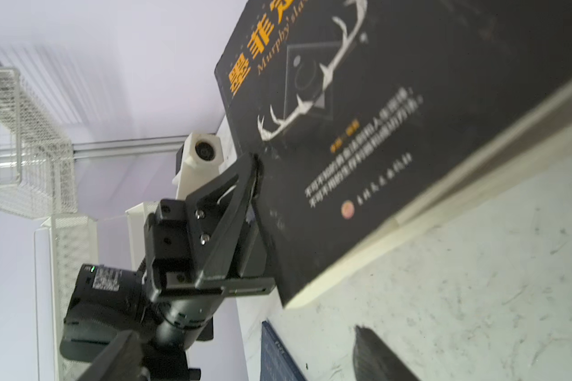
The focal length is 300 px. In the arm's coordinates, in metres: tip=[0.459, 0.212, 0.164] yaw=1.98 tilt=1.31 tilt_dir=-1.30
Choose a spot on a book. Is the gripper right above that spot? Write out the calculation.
Book: at (415, 74)
Where the gripper would land: (559, 264)
Gap right in the picture ≈ -0.030 m
Gap up in the picture ≈ 0.073 m
Picture right, in the arm's axes = (cos(yaw), sin(yaw)) = (cos(1.98), sin(1.98)) = (-0.398, 0.917)
Picture up, in the arm's axes = (-sin(yaw), cos(yaw)) = (-0.917, -0.398)
Move = gap right * picture right + gap up * picture up = -0.030 * (-0.398, 0.917) + 0.073 * (-0.917, -0.398) = (-0.055, -0.057) m
Goal = tip + move = (0.459, 0.212) + (-0.055, -0.057) = (0.404, 0.155) m
Distance to move = sqrt((-0.055)^2 + (-0.057)^2) = 0.079 m
Lined up (within 0.02 m)? 0.079 >= 0.02, so no
